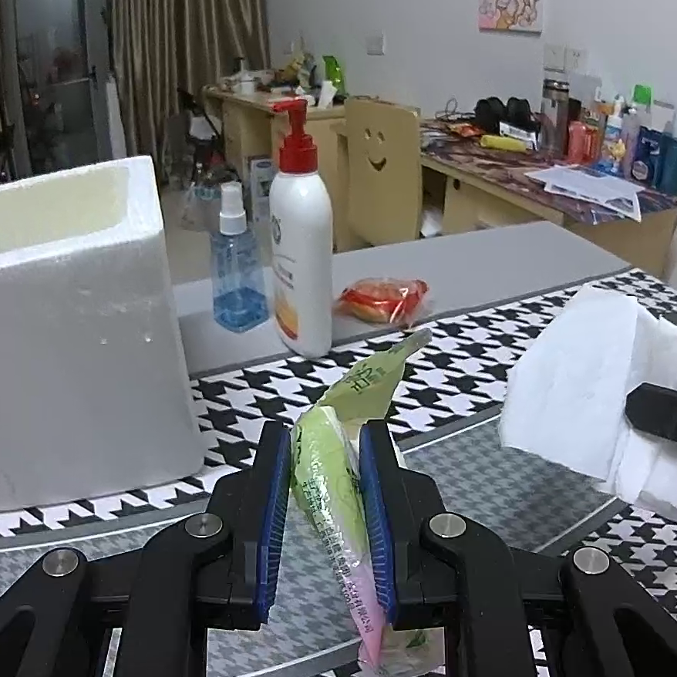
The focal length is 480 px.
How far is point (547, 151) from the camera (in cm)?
114.5
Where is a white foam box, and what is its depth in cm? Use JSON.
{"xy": [21, 322], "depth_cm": 18.6}
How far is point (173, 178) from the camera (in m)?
3.276
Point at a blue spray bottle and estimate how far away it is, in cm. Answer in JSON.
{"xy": [240, 305], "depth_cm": 40.9}
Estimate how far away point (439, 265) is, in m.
0.532
